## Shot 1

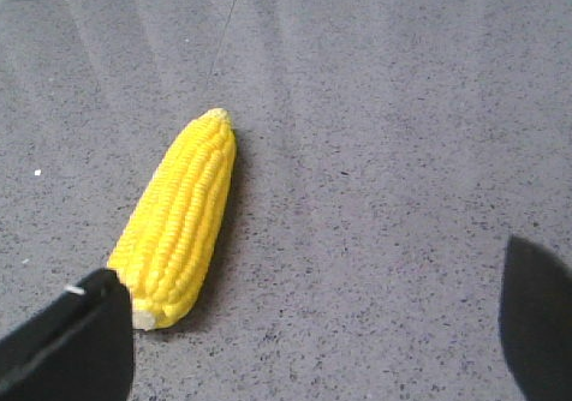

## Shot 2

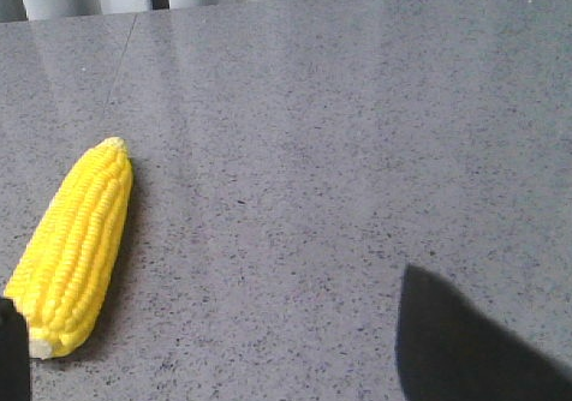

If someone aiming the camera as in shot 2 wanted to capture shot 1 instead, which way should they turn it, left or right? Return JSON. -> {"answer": "left"}
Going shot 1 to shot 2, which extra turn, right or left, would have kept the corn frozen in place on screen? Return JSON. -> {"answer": "left"}
